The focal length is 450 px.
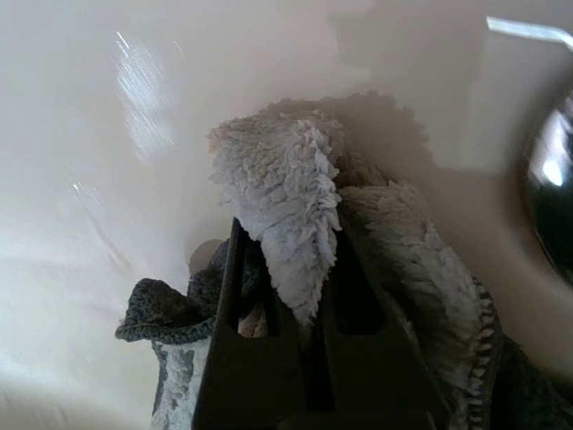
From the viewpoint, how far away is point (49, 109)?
13.3cm

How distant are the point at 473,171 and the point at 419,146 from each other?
0.014 meters

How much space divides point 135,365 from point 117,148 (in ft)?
0.264

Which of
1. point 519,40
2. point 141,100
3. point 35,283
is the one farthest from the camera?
point 35,283

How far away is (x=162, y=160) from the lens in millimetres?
131

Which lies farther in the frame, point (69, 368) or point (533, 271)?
point (69, 368)

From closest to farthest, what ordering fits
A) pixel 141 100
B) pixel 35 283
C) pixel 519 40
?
pixel 519 40, pixel 141 100, pixel 35 283

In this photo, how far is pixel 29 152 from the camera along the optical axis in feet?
0.459

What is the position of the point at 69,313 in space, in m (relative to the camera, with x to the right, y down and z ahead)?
(-0.080, 0.036, 0.160)

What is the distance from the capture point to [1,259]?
158 millimetres

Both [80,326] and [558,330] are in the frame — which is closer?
[558,330]

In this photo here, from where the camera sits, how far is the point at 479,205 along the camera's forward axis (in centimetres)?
11.8

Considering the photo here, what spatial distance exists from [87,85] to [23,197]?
49mm

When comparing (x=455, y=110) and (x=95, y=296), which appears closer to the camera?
(x=455, y=110)

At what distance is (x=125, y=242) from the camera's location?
0.144m

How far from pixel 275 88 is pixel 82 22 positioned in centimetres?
5.9

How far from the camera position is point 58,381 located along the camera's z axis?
174mm

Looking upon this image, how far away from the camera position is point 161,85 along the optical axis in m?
0.123

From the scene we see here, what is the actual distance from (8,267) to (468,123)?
0.525 feet

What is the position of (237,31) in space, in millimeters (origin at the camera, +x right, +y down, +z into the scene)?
(-13, -47, 114)

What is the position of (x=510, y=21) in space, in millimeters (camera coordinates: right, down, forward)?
(48, -42, 99)

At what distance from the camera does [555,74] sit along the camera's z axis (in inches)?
3.95
